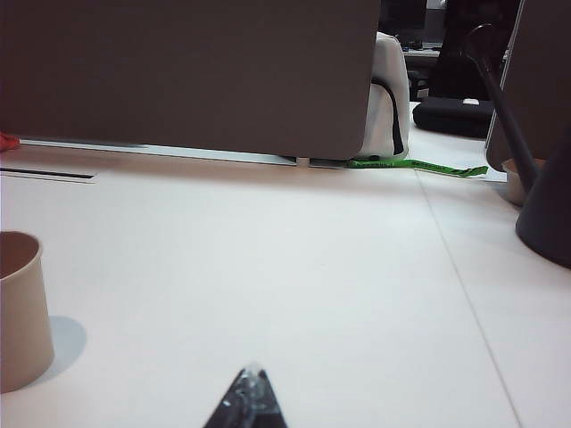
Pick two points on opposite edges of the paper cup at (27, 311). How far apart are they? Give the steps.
Real span ≈ 10.6 cm
Opposite edges: (27, 234), (27, 384)
Apparent span = 384 - 234 = 150 px
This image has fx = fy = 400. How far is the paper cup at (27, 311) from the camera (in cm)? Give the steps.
Distance = focal length · real span / apparent span = 400 · 10.6 / 150 = 28.3 cm
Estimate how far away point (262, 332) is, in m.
0.343
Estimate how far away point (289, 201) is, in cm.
58.9
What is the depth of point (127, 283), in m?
0.398
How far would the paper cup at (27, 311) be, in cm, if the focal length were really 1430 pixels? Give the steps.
Distance = focal length · real span / apparent span = 1430 · 10.6 / 150 = 101.1 cm
